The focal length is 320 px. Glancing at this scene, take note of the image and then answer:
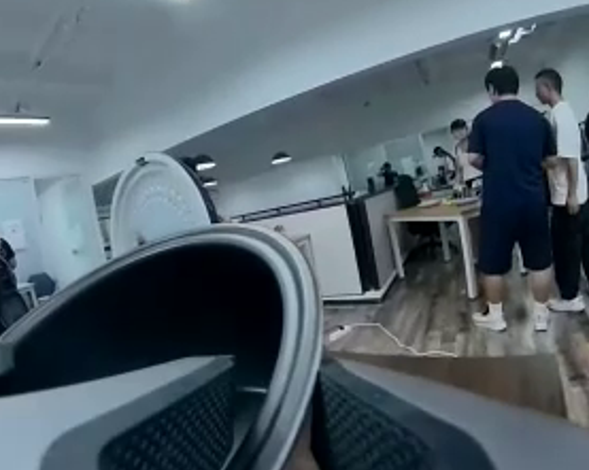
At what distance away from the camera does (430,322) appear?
2270 millimetres

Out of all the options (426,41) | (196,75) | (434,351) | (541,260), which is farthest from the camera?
(196,75)

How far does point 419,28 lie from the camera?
2266 millimetres

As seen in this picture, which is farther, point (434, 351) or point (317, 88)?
point (317, 88)

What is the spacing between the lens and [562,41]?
10.525 feet

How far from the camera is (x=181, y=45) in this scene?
135.65 inches

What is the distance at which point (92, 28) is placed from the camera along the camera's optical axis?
2963 millimetres

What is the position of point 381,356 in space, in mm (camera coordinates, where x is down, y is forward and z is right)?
(257, 659, 184)

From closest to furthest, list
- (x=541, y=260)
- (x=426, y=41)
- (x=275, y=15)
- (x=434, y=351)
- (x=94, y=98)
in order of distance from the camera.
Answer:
1. (x=541, y=260)
2. (x=434, y=351)
3. (x=426, y=41)
4. (x=275, y=15)
5. (x=94, y=98)

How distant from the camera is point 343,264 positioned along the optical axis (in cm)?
299.2

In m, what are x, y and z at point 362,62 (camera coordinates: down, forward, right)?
(-1.496, 2.561, 0.611)

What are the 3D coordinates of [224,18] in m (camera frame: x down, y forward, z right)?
(-2.406, 3.065, -0.769)

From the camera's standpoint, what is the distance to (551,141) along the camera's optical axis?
1527mm

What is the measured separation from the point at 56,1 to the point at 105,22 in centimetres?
64.3

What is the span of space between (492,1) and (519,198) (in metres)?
1.706

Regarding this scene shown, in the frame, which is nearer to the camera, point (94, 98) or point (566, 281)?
point (566, 281)

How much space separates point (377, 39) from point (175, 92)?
8.394 ft

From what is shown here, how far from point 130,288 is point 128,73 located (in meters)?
5.087

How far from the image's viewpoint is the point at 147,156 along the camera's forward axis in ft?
1.413

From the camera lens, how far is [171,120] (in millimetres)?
3806

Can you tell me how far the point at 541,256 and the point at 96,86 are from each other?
5735mm

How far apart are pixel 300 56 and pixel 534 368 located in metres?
3.065
